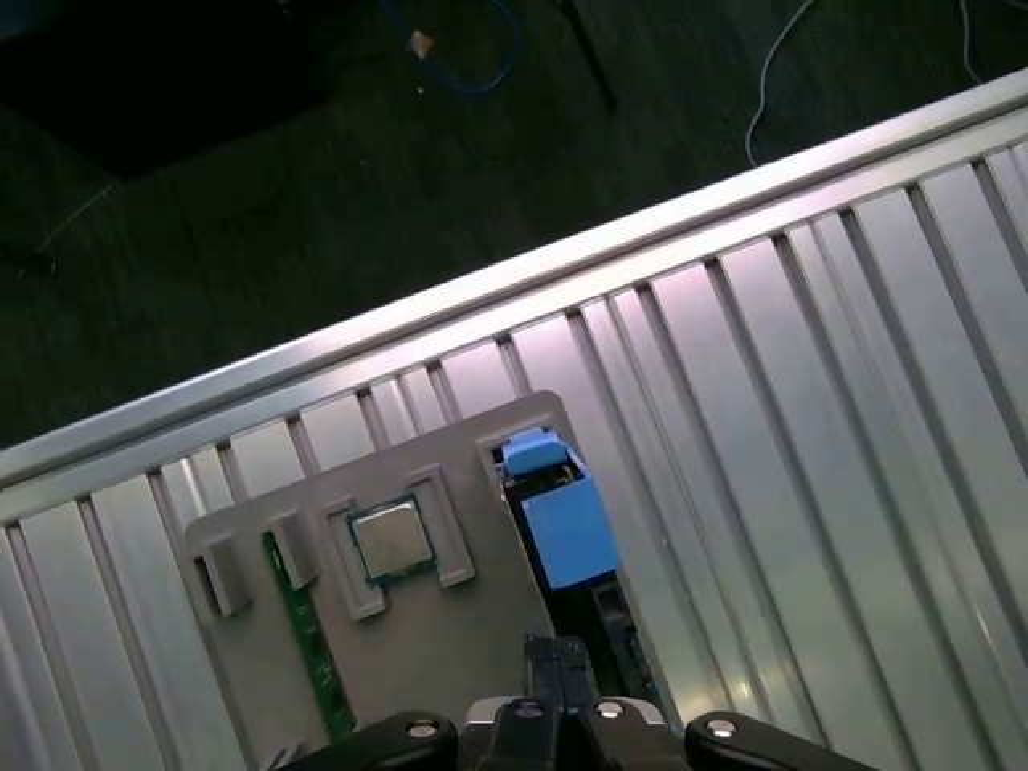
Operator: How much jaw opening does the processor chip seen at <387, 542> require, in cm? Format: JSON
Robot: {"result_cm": 3.3}
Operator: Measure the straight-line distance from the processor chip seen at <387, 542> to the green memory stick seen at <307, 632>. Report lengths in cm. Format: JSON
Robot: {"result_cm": 5.7}
